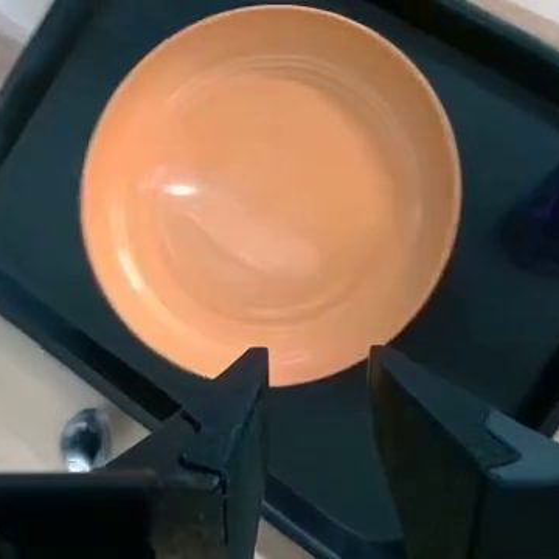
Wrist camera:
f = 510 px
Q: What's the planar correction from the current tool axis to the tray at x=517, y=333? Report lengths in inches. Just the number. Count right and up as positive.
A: +5.9, -3.7
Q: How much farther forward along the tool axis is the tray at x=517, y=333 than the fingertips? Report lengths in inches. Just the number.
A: 8.0
